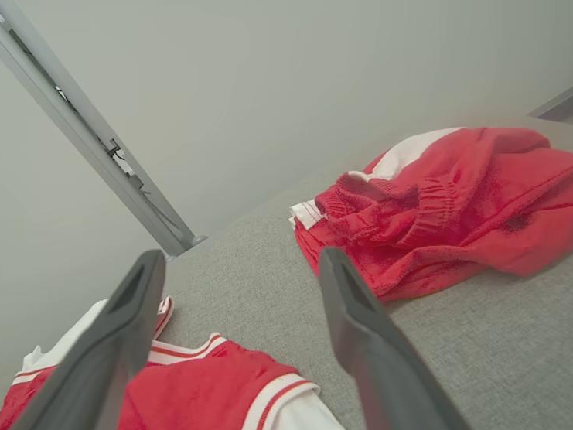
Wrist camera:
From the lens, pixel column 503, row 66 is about 79.7 cm away.
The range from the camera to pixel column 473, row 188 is 22.5 cm.
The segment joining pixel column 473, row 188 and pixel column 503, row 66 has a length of 71.5 cm.
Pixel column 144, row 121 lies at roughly 66.5 cm from the camera.
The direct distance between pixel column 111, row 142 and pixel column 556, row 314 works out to 67.2 cm.
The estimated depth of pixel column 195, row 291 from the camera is 36.0 cm.
